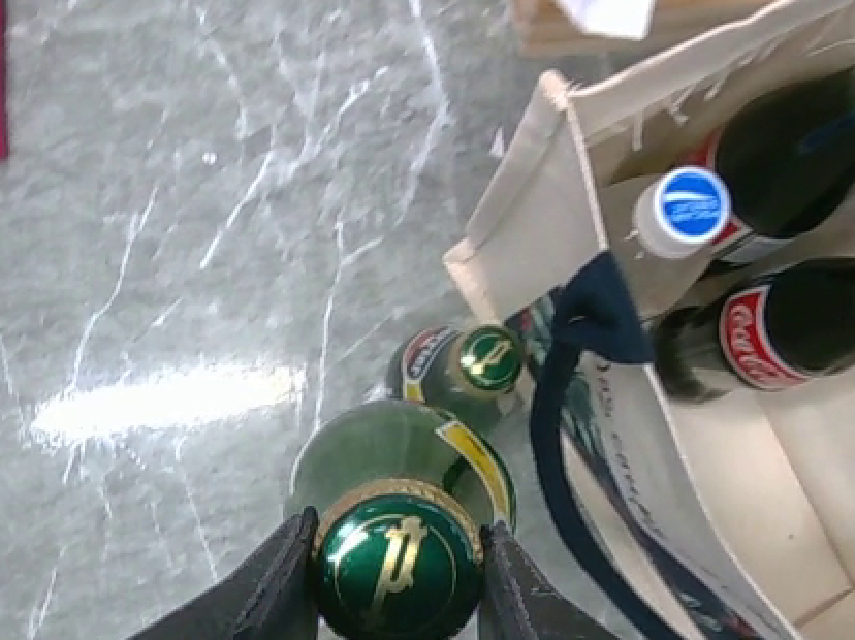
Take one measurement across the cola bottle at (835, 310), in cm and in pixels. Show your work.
True size ≈ 4.9 cm
Endpoints: (819, 259), (853, 365)
Size in the image = √((853 − 819)² + (365 − 259)²) = 111 px
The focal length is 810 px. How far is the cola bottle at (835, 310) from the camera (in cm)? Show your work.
Distance from the camera = focal length × true size / size in the image = 810 × 4.9 / 111 = 35.8 cm
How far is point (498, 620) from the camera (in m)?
0.115
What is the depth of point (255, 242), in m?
0.489
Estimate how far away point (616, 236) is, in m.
0.330
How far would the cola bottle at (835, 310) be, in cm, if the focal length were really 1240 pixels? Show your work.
Distance from the camera = focal length × true size / size in the image = 1240 × 4.9 / 111 = 54.7 cm
